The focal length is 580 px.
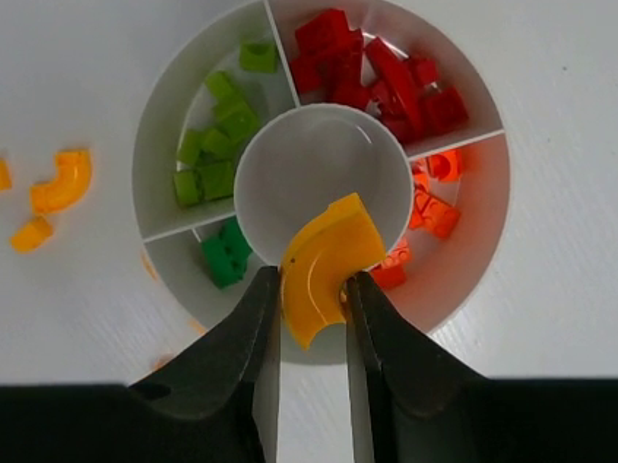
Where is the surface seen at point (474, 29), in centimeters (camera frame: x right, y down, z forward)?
(8.7, -10.7, 29.5)

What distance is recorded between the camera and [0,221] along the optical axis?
1.038 ft

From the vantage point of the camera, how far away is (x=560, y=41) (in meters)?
0.296

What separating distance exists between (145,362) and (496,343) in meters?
0.201

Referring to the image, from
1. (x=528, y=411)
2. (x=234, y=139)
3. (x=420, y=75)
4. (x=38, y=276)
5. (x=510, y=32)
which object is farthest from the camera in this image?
(x=38, y=276)

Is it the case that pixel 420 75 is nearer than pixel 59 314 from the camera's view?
Yes

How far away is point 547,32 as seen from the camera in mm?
295

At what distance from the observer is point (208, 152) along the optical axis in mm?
276

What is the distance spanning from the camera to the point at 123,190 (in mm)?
313

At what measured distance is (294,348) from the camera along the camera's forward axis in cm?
24.9

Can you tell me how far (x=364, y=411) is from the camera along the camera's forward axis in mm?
95

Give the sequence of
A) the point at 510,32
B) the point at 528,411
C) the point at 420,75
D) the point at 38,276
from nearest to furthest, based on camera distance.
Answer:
the point at 528,411 → the point at 420,75 → the point at 510,32 → the point at 38,276

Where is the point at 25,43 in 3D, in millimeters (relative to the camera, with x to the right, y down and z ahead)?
(-148, -98, 296)

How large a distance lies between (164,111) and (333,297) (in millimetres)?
131

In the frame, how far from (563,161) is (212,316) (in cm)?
20.5

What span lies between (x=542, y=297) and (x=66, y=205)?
0.882ft

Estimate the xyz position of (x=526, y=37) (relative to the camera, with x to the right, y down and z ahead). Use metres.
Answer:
(0.116, -0.103, 0.295)

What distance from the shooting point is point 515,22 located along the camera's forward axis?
0.294 meters

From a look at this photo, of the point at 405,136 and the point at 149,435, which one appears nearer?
the point at 149,435

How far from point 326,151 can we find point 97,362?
0.210m

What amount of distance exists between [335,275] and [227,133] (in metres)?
0.143

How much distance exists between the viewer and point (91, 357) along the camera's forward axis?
333mm
